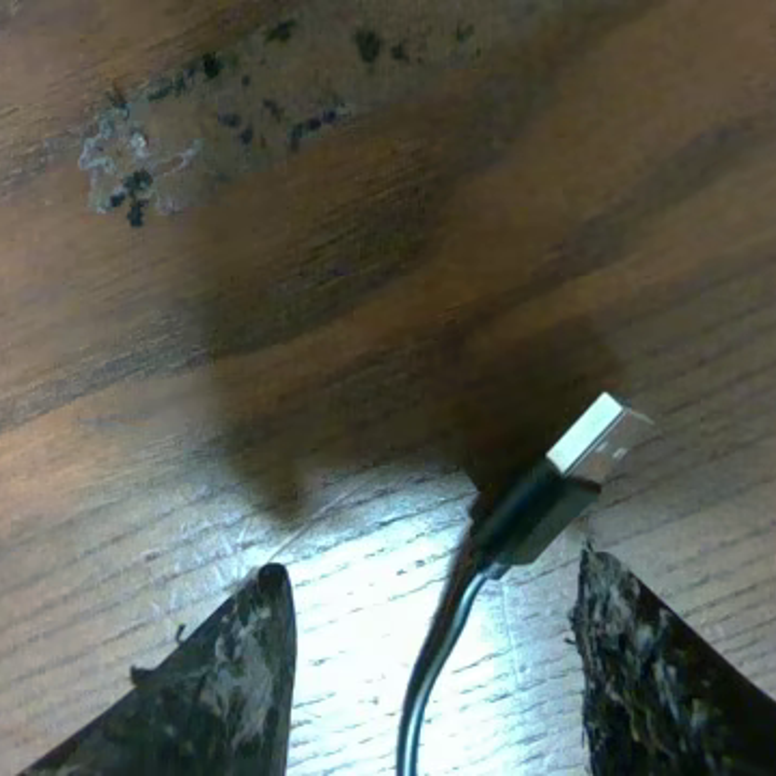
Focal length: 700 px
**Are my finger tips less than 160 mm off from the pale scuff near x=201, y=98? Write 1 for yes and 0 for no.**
1

